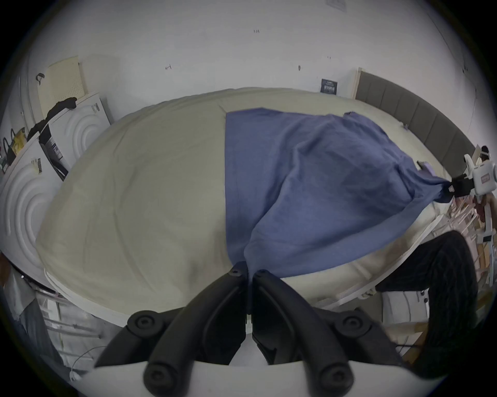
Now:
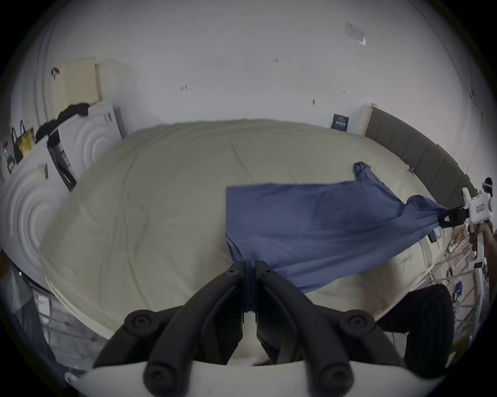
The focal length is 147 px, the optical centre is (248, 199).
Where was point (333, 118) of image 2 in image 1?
[321, 83]
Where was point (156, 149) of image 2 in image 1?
[145, 122]
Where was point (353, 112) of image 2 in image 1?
[341, 76]
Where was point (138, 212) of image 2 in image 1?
[126, 169]
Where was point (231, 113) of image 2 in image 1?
[216, 85]
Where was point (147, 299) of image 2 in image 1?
[128, 245]
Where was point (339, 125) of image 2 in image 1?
[328, 89]
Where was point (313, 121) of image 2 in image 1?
[301, 87]
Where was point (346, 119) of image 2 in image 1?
[335, 83]
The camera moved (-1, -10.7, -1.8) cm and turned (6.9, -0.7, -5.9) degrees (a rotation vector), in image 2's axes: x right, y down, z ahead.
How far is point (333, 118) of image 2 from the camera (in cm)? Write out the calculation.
Same point in image 1: (321, 83)
Lens distortion: too large to triangulate
Estimated depth ≈ 100.5 cm
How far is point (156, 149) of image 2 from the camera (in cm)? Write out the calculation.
Same point in image 1: (145, 122)
Lens distortion: too large to triangulate
Estimated depth ≈ 56.0 cm
